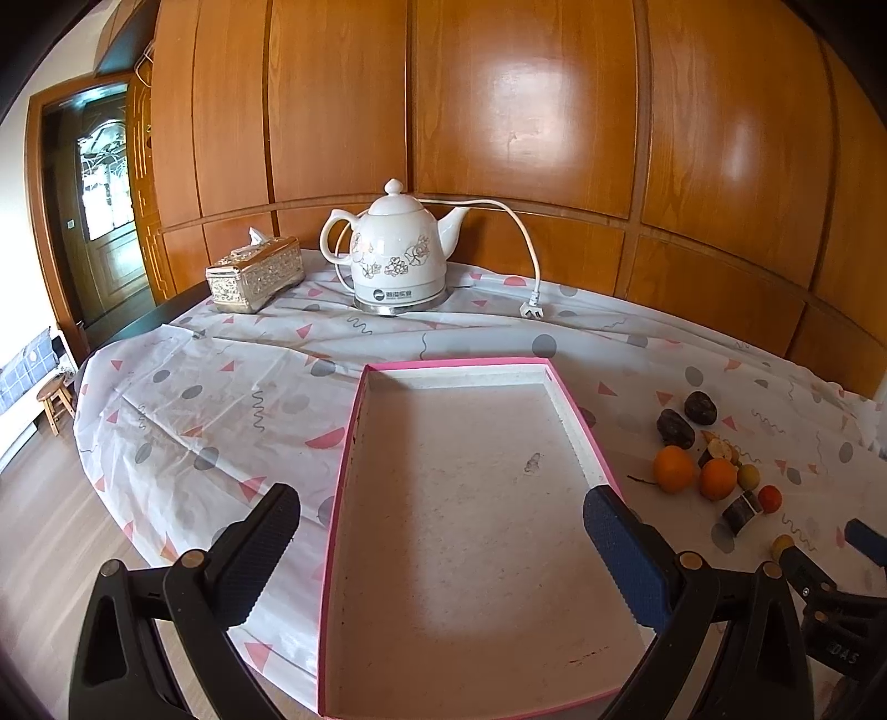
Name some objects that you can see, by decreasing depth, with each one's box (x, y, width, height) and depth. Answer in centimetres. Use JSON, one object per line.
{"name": "ornate tissue box", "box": [206, 237, 99, 76], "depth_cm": 49.3}
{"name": "white ceramic electric kettle", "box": [319, 179, 149, 135], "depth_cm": 44.5}
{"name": "dark purple fruit", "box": [684, 391, 33, 35], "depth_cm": 30.2}
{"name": "dark purple fruit", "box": [656, 409, 39, 41], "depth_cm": 26.7}
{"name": "orange fruit", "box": [653, 445, 42, 48], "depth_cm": 22.5}
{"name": "orange fruit", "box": [699, 458, 38, 43], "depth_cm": 21.4}

